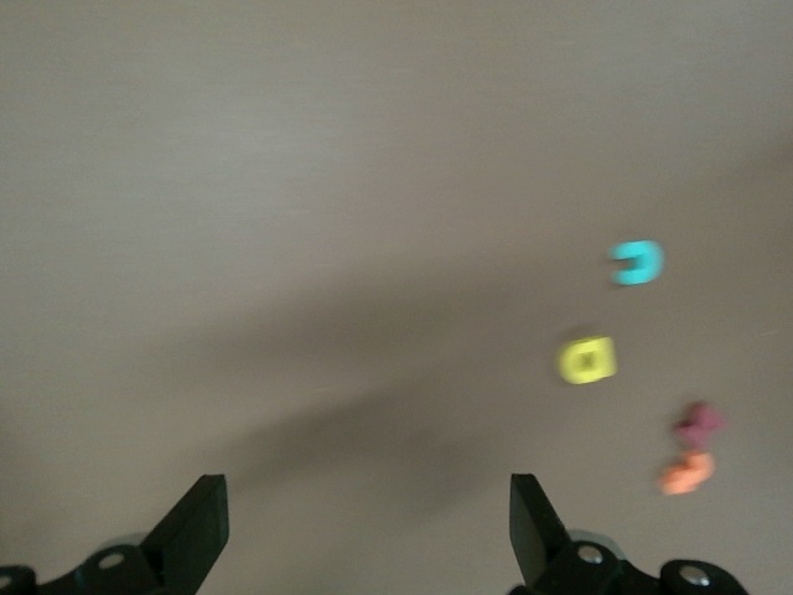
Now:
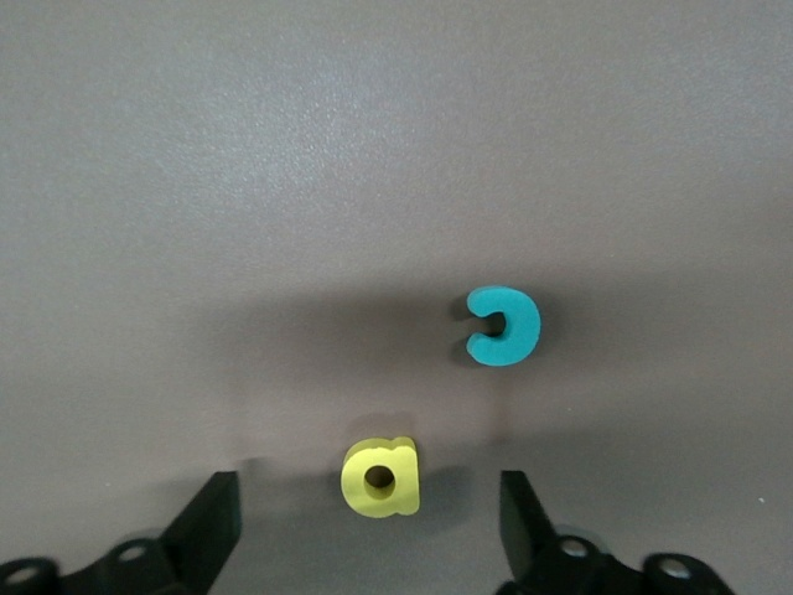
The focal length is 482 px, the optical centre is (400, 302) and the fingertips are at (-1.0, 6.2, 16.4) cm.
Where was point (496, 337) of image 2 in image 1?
[634, 269]
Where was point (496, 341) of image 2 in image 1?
[635, 271]
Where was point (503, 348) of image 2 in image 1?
[640, 274]
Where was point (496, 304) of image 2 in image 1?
[631, 252]
